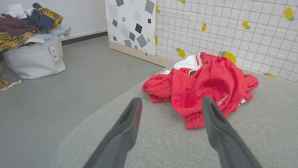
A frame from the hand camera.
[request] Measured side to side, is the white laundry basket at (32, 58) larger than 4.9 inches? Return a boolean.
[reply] True
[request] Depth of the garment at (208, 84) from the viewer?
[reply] 11.2 inches.
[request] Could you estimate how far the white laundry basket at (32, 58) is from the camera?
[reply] 40.9 inches.
